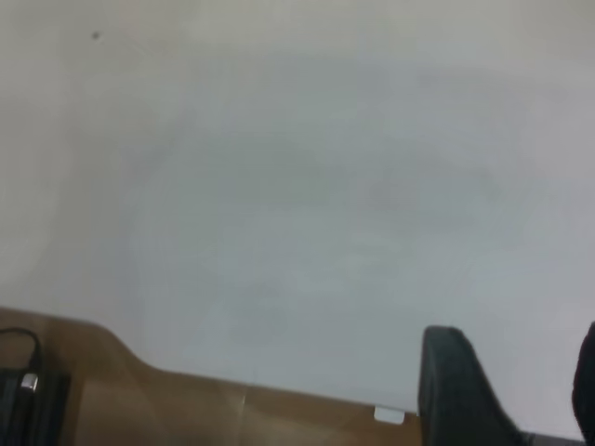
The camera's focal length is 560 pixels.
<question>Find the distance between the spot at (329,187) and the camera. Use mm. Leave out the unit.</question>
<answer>446</answer>
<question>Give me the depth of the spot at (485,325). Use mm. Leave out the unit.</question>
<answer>407</answer>
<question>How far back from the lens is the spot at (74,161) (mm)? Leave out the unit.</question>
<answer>460</answer>
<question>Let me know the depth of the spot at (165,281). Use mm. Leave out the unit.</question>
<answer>425</answer>
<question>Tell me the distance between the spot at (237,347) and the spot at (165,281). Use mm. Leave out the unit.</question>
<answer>74</answer>
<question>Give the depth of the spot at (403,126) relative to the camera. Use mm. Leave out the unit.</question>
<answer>462</answer>
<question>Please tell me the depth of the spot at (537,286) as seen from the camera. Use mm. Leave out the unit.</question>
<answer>415</answer>
